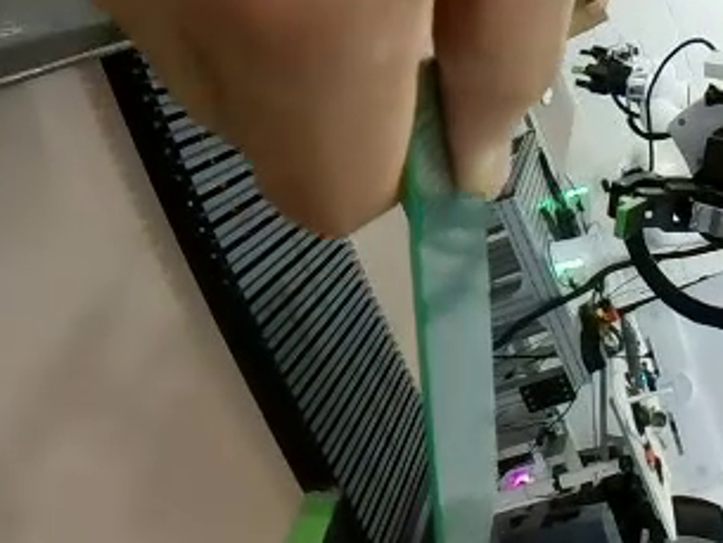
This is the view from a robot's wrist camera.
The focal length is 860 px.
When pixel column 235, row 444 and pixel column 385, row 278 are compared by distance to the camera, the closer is pixel column 235, row 444.
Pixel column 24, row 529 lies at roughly 12.1 inches from the camera.
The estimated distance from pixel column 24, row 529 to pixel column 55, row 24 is 9.9 inches.
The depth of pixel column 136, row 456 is 15.1 inches.
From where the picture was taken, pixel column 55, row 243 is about 15.0 inches away.
